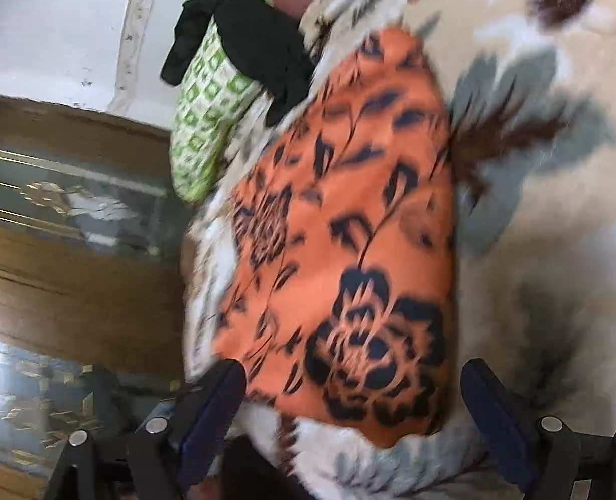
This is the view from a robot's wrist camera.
pixel (354, 326) depth from viewpoint: 0.141 meters
true distance pixel (385, 186) to pixel (304, 290): 0.076 meters
pixel (401, 322) vs pixel (127, 192) nearer: Pixel (401, 322)
pixel (316, 421) z distance from camera: 0.146 meters
closest between pixel (405, 423) and pixel (304, 290): Pixel (405, 423)
pixel (385, 186) depth value: 0.159 meters
